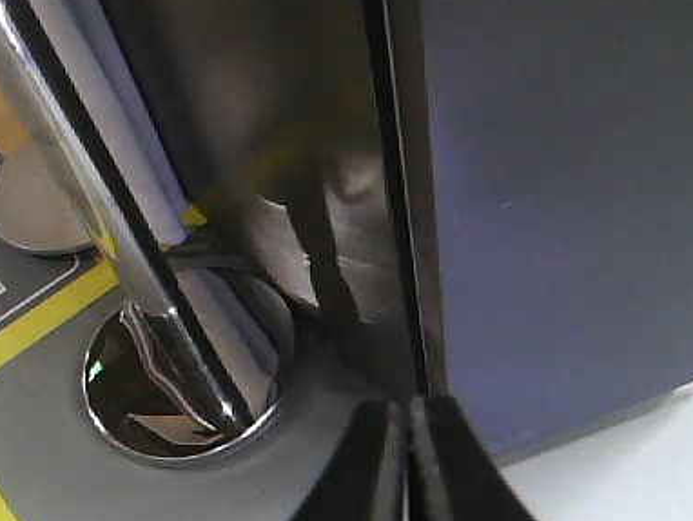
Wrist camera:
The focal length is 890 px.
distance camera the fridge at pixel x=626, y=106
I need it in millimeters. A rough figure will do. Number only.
669
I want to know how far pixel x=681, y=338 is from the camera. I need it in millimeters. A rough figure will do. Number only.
1016
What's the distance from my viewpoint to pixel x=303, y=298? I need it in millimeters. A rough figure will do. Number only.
1217
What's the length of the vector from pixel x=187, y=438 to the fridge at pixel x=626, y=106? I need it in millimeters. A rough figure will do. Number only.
753
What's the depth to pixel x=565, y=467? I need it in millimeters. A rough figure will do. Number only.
1117
